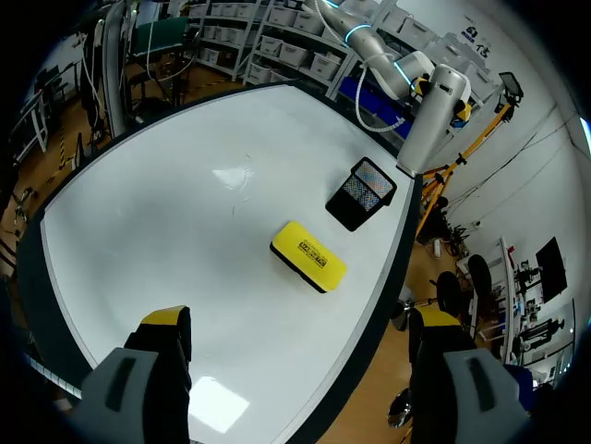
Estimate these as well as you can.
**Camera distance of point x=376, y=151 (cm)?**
approx. 55.4 cm

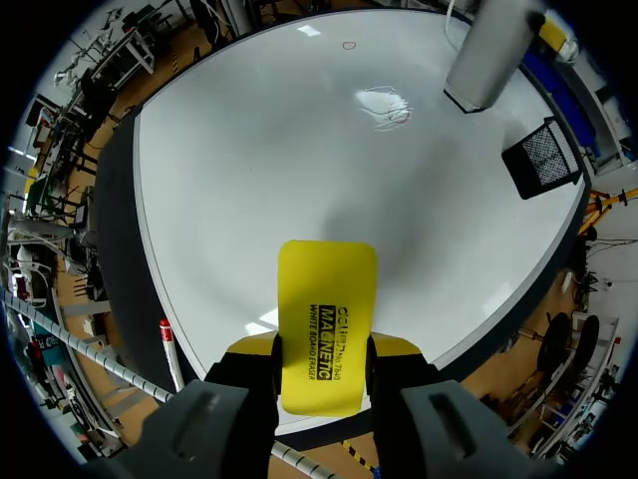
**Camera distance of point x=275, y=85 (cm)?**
approx. 20.9 cm

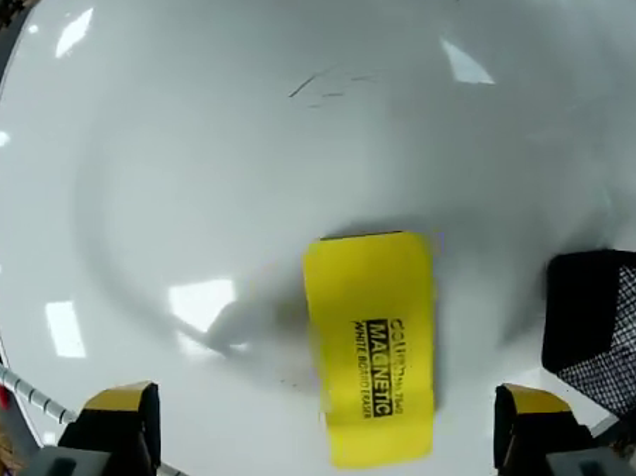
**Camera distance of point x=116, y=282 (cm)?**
approx. 14.2 cm

